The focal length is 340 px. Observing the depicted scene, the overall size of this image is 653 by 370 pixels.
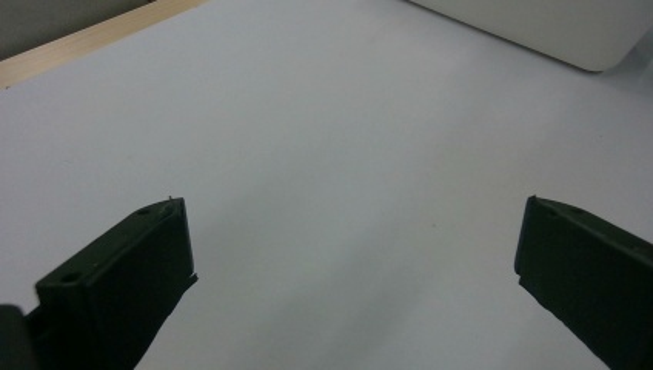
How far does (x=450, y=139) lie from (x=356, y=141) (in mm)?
72

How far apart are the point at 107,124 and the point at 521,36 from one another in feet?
1.219

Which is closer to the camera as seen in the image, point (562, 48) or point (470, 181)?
point (470, 181)

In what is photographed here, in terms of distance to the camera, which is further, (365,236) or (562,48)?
(562,48)

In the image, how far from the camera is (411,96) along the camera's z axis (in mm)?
286

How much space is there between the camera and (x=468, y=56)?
1.045 ft

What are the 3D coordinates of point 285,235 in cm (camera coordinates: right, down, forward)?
(-2.6, 3.1, 21.0)

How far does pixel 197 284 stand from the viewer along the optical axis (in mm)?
191

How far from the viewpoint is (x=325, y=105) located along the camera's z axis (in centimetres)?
28.0

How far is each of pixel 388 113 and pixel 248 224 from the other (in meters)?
0.144

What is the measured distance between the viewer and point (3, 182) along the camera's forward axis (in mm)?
233

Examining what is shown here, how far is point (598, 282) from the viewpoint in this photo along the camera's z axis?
68 millimetres

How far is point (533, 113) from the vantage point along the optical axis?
0.271 m

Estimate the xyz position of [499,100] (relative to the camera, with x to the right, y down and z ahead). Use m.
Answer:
(0.146, -0.071, 0.281)

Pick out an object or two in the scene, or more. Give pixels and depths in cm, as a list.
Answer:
- bin (555, 30): 28.5 cm

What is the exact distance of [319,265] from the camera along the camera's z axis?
0.198 metres

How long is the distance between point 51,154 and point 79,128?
0.029 m

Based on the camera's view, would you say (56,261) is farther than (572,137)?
No
